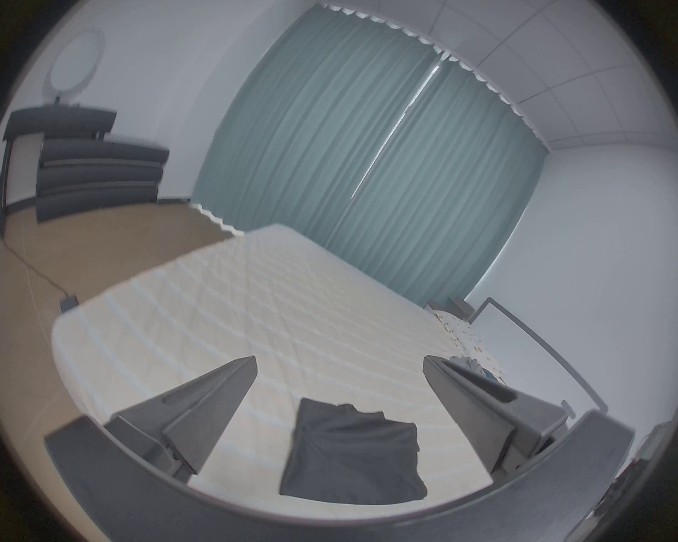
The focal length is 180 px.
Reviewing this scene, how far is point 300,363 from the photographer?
429mm

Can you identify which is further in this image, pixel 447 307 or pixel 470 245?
pixel 447 307

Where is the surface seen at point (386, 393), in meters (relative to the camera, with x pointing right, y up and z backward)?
(0.145, -0.366, -0.475)

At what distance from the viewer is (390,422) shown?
0.376 metres

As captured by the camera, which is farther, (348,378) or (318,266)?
(318,266)

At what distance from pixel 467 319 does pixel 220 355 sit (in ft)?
6.823

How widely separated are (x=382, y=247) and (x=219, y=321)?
1569 millimetres

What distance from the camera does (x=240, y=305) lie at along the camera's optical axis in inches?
18.60

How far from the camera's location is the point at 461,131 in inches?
50.79

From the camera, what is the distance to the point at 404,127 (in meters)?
1.350

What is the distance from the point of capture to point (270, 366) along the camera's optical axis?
0.374 m

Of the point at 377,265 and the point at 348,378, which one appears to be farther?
the point at 377,265

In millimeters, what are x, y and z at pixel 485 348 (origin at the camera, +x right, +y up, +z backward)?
(1175, -615, -1143)

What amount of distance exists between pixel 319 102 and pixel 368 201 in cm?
107.1

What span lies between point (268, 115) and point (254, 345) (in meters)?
2.011

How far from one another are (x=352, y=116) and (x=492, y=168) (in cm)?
147.8

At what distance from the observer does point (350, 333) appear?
2.156 ft

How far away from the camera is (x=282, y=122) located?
1.406m

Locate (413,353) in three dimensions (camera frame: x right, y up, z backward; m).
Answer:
(0.354, -0.384, -0.772)

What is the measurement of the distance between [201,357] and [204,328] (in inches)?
2.99

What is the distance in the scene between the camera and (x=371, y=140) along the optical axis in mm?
1424

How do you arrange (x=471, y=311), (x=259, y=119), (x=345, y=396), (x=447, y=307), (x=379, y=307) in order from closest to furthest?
(x=345, y=396) → (x=379, y=307) → (x=259, y=119) → (x=471, y=311) → (x=447, y=307)

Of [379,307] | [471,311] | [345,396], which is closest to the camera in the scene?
[345,396]
